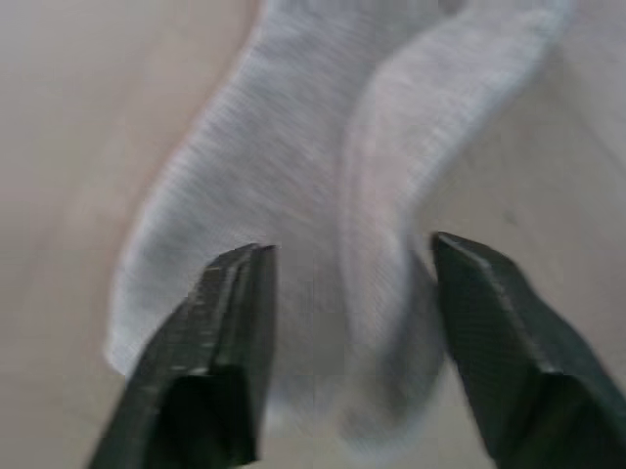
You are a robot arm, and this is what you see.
- I need to know if the point at <150, 126> is closer than 2.4 inches to the camera. Answer yes or no.
- No
- Determine whether the point at <427, 370> is located at a distance greater than 7.6 inches from the camera. Answer yes or no.
- No
- Quick one: depth of the point at <84, 143> in inches?
- 4.1 inches
- what depth is the point at <514, 306> at
(in inches)
- 2.6 inches
